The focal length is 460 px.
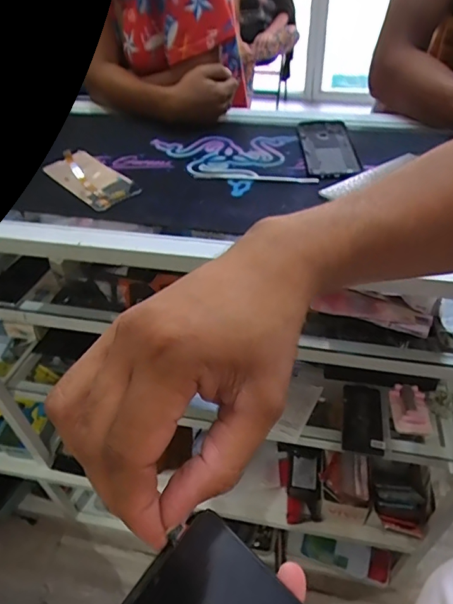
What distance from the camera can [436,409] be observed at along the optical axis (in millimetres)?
878

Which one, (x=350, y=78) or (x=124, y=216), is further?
(x=350, y=78)

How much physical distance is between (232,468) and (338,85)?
2729 millimetres

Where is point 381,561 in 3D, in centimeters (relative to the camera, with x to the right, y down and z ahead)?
(38.8, 64.7, 114.8)

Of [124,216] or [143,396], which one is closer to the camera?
[143,396]

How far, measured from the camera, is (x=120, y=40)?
2.428 feet

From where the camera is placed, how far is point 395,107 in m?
0.740

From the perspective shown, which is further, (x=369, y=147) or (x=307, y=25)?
(x=307, y=25)

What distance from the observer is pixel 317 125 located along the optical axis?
70.0 centimetres

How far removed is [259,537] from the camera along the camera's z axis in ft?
3.985

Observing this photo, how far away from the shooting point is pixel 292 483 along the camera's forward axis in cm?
104.4

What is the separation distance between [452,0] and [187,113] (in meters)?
0.387

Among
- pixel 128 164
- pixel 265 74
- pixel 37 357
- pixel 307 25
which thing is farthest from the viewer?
pixel 265 74

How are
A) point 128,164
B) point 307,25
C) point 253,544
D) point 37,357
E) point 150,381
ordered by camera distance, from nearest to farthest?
1. point 150,381
2. point 128,164
3. point 37,357
4. point 253,544
5. point 307,25

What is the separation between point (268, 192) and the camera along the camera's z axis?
1.971 feet

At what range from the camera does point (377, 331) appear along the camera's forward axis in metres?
0.671

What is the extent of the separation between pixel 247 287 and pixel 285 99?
8.199ft

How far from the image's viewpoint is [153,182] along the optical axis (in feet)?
2.013

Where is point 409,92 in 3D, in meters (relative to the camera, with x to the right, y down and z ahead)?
(0.274, -0.315, 0.693)

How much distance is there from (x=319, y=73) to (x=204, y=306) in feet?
7.777

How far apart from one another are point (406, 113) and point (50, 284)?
31.88 inches

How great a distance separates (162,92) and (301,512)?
0.881 metres

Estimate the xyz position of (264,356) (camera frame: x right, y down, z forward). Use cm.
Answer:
(1.6, 2.3, 19.4)
